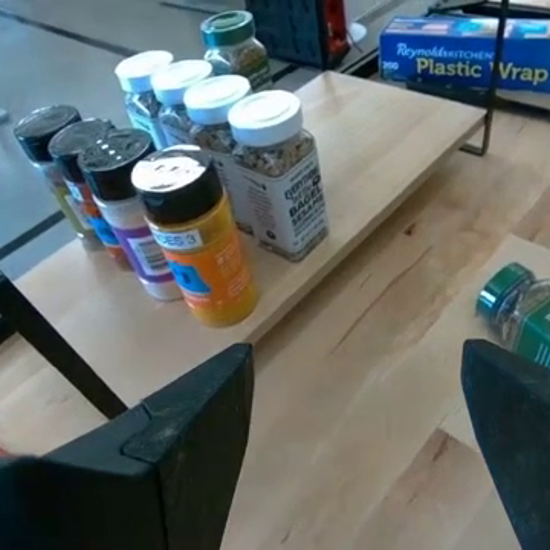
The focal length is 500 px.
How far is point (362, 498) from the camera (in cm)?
28.1
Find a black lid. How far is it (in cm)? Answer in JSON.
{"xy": [48, 119], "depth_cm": 33.7}
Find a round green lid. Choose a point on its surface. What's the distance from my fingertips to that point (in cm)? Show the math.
Where the fingertips would meet: at (353, 365), depth: about 11.0 cm
Round green lid: at (512, 274), depth: about 32.4 cm
Forward = object depth - fingertip depth = 32.4 - 11.0 = 21.4 cm
Right of the fingertips: about 12.5 cm
Down from the fingertips: about -2.2 cm
Total distance = sqrt(forward^2 + right^2 + down^2) = sqrt(21.4^2 + 12.5^2 + (-2.2)^2) = 24.9 cm
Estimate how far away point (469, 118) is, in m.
0.449
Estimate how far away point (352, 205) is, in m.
0.391
